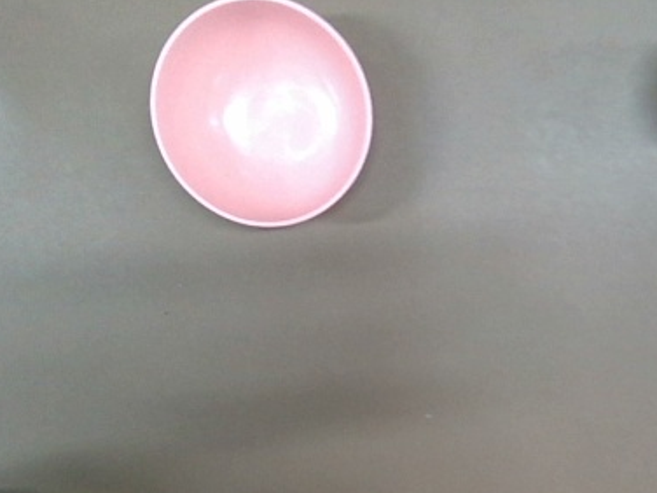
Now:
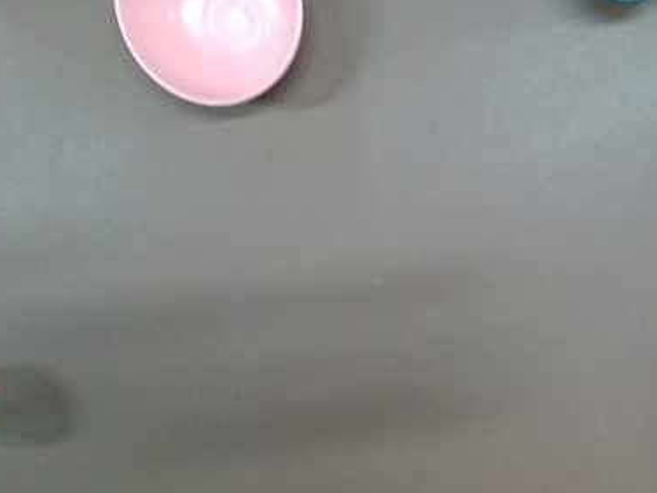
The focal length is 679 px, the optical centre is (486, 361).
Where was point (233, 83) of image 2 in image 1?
[280, 202]
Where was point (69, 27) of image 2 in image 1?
[89, 119]
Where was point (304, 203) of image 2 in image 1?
[349, 327]
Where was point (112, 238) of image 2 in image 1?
[123, 355]
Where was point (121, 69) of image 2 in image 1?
[146, 168]
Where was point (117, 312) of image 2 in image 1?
[124, 436]
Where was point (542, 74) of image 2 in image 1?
[627, 200]
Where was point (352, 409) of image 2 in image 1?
out of view
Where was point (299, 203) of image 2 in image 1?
[343, 327]
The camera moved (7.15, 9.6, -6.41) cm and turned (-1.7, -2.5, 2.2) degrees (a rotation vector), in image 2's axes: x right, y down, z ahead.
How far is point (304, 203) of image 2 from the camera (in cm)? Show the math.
Match in image 1: (349, 327)
Lens distortion: small
Corrected for the turn = (349, 327) rotated by (1.7, 2.5, -2.2) degrees = (378, 312)
Parallax in y = 312 - 203 = 109 px
Pixels from centre = 312 - 361 = -49 px
Depth = (focal length · move down - pixels from centre · move ahead) / parallax = (679 · 9.6 - (-49) · (-6.41)) / 109 = (6518.4 - 314.09) / 109 = 6204.31 / 109 = 56.9 cm
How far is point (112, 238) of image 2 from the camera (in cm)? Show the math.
Match in image 1: (123, 355)
Lens distortion: small
Corrected for the turn = (123, 355) rotated by (1.7, 2.5, -2.2) degrees = (160, 348)
Parallax in y = 348 - 238 = 110 px
Pixels from centre = 348 - 361 = -13 px
Depth = (focal length · move down - pixels from centre · move ahead) / parallax = (679 · 9.6 - (-13) · (-6.41)) / 110 = (6518.4 - 83.33) / 110 = 6435.07 / 110 = 58.5 cm
